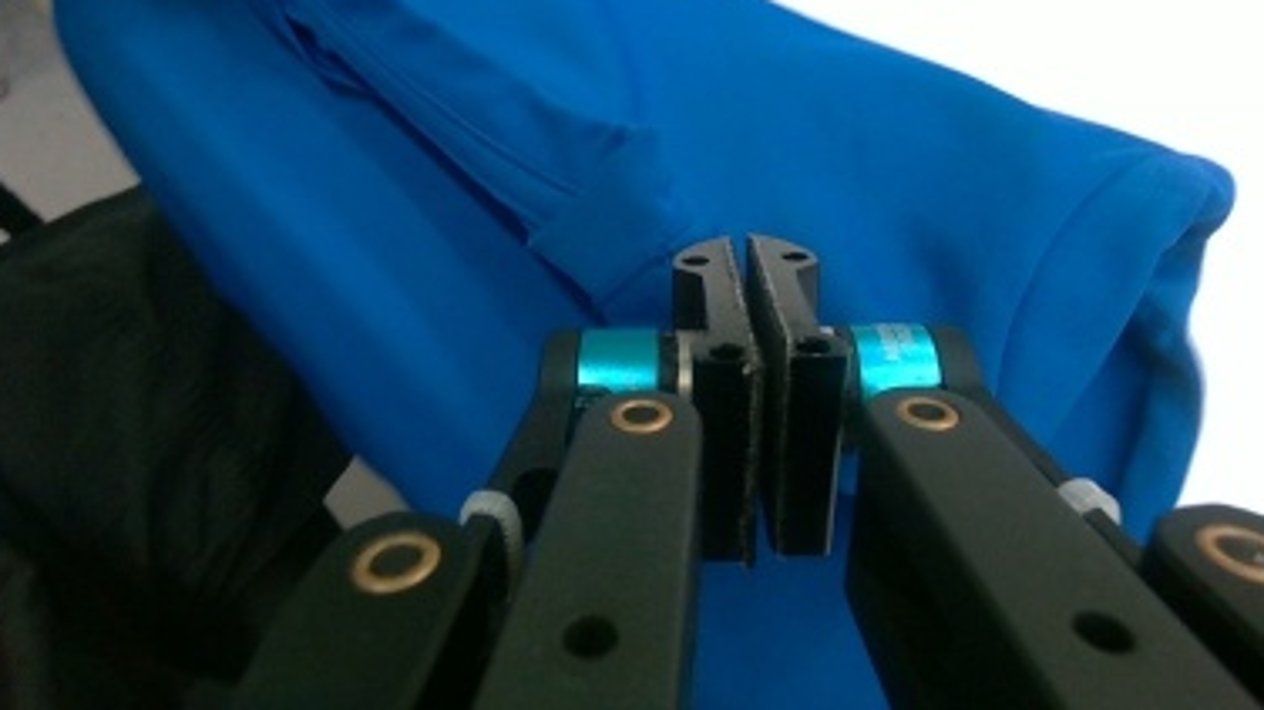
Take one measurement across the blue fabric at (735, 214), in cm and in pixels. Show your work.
Real span ≈ 25.3 cm
Endpoints: (159, 195), (1210, 230)
Apparent span = sqrt((1210 - 159)^2 + (230 - 195)^2) = 1052 px
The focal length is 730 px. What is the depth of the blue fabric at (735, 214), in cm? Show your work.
Distance from the camera = focal length * real span / apparent span = 730 * 25.3 / 1052 = 17.6 cm
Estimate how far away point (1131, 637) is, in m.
0.048
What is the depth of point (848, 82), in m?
0.188
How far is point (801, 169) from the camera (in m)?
0.175
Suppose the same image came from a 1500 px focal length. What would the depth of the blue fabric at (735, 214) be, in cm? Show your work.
Distance from the camera = focal length * real span / apparent span = 1500 * 25.3 / 1052 = 36.1 cm
